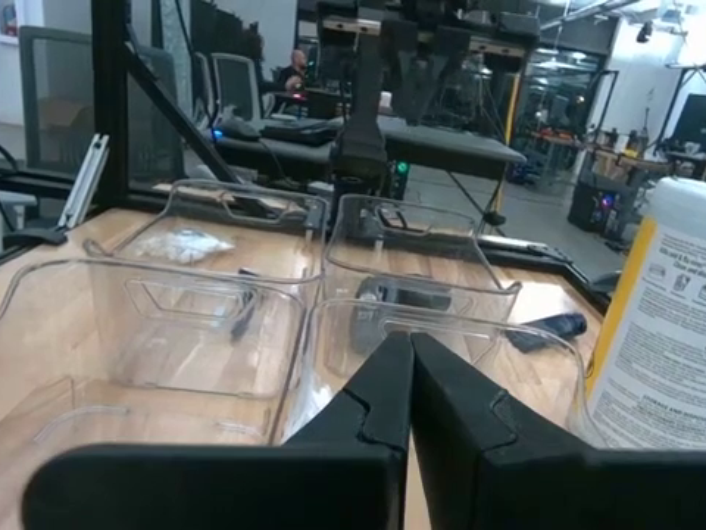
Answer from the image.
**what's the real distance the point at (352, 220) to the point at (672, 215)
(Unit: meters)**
approx 0.491 m

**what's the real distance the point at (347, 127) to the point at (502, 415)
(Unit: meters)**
approx 0.661 m

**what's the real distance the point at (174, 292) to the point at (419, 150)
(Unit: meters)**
approx 0.843 m

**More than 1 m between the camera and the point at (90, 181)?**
no

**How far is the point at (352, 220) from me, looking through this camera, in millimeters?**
I'd say 745 mm.

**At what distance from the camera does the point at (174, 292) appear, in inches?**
I'd say 12.8 in.

